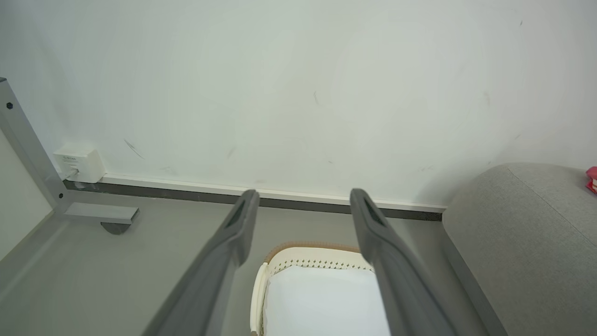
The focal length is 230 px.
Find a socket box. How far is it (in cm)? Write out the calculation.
Location: (79, 164)
Edges: (71, 144), (90, 183)
Apparent span = sqrt((90 - 71)**2 + (183 - 144)**2) = 43 px
Physical span ~ 11.7 cm
Depth = focal length * physical span / apparent span = 230 * 11.7 / 43 = 62.6 cm
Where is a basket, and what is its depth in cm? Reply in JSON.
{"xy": [317, 249], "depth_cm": 49.5}
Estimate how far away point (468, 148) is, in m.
0.653
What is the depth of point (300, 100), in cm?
55.9
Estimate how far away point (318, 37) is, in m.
0.480
